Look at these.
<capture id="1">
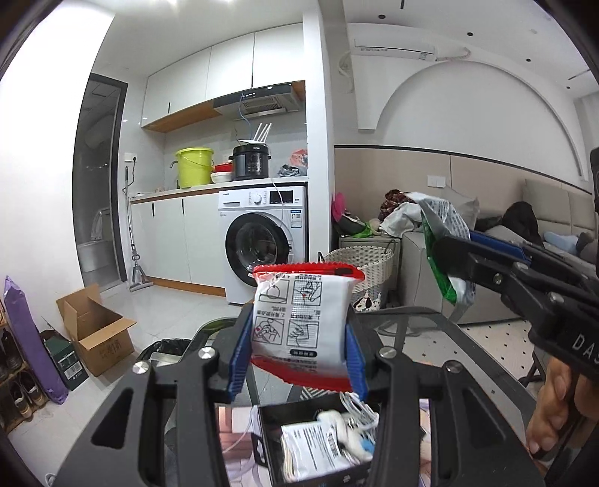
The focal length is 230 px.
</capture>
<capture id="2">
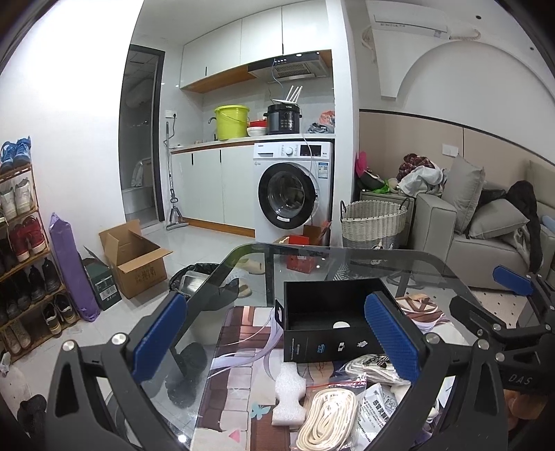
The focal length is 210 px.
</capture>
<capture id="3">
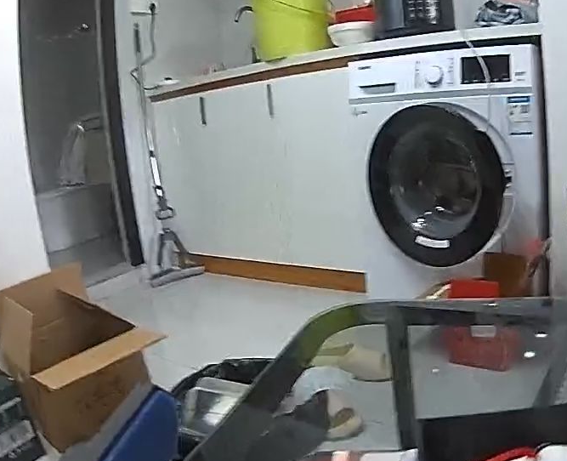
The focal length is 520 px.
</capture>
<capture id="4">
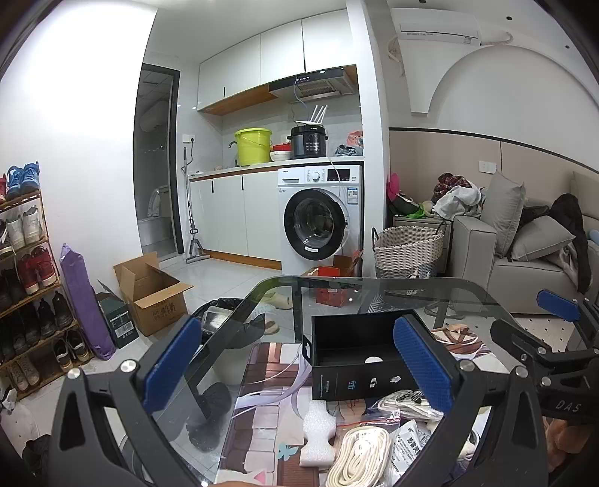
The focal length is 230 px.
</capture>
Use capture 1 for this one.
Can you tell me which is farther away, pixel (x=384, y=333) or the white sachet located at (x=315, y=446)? pixel (x=384, y=333)
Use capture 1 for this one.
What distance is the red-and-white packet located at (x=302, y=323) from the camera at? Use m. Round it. 0.1 meters
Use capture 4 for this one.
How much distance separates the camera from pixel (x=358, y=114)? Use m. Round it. 1.7 meters
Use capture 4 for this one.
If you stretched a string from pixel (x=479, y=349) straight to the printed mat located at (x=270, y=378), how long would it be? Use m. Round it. 0.4 meters
